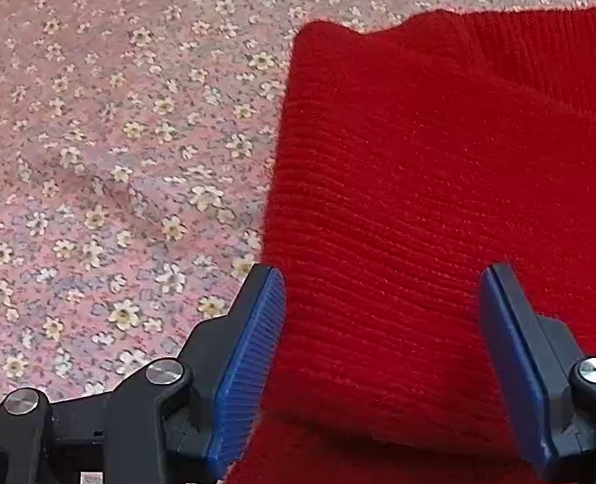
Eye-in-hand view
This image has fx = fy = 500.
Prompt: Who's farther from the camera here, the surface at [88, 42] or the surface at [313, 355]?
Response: Of the pair the surface at [88, 42] and the surface at [313, 355], the one farther out is the surface at [88, 42].

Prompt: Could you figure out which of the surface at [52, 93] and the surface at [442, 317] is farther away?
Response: Comparing the surface at [52, 93] with the surface at [442, 317], the object at greater depth is the surface at [52, 93].

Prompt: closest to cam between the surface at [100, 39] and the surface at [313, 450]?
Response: Of the two, the surface at [100, 39] and the surface at [313, 450], the one nearest the camera is the surface at [313, 450].

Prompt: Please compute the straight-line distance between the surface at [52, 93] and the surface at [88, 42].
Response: The segment joining the surface at [52, 93] and the surface at [88, 42] has a length of 37 mm.

